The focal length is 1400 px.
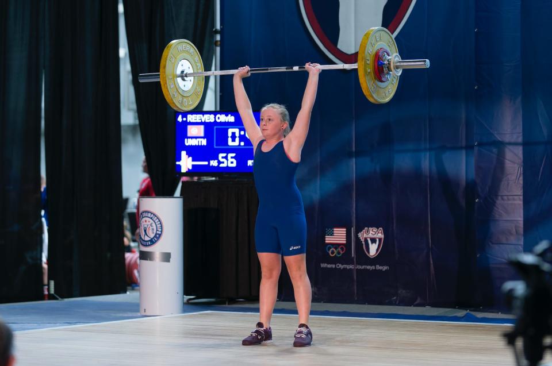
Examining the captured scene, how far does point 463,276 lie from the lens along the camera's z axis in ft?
32.1

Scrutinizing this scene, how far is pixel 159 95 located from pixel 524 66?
11.6 ft

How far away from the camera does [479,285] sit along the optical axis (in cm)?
961

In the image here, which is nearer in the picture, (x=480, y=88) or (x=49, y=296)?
(x=480, y=88)

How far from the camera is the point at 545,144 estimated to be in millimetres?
9250

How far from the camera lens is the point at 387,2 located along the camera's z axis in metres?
10.2

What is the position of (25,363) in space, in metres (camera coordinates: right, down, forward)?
(-1.08, 0.78, 6.06)

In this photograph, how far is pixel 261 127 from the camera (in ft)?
22.9

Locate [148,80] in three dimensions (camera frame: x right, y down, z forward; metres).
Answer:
(-0.80, -0.64, 8.81)

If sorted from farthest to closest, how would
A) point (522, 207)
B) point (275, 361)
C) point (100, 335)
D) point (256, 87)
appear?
point (256, 87)
point (522, 207)
point (100, 335)
point (275, 361)

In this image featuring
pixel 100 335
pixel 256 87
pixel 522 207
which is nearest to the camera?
pixel 100 335

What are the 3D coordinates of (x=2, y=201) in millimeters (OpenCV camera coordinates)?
(-2157, 150, 11084)

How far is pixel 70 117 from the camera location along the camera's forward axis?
1164 centimetres

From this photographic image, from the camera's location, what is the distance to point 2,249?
1102 cm

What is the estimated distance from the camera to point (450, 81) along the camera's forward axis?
991 centimetres

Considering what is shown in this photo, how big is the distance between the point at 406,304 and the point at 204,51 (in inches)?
117

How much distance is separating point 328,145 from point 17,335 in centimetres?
370

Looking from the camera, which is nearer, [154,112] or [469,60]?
[469,60]

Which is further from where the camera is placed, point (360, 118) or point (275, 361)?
point (360, 118)

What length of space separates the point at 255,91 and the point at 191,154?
0.95 metres

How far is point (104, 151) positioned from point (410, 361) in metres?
6.28

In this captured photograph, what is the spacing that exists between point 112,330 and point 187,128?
2854mm

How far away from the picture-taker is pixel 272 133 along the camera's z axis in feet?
22.7
